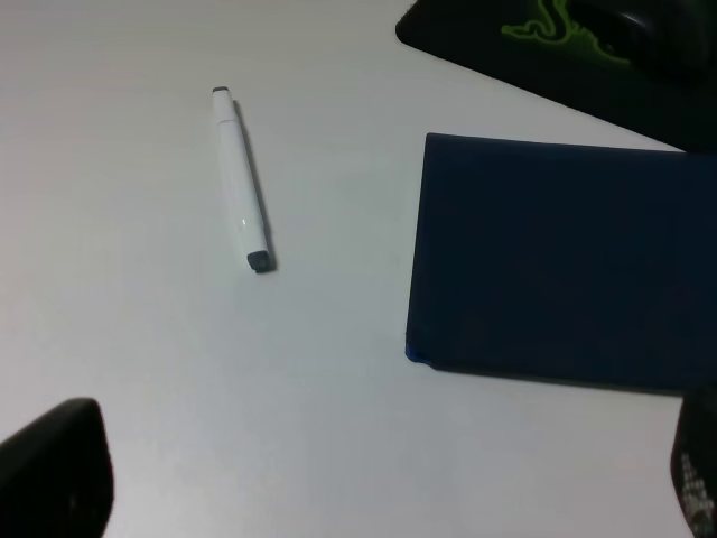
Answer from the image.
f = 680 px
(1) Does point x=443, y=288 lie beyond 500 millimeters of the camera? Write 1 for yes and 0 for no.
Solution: 0
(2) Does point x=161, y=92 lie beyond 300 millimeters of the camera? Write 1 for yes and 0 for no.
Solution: 1
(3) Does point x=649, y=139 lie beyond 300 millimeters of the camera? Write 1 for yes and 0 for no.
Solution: 1
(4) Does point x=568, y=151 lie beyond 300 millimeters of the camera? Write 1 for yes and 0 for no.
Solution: 1
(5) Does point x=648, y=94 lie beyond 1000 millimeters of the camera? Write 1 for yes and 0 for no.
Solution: 0
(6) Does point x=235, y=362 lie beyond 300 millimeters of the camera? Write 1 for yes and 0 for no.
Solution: 1
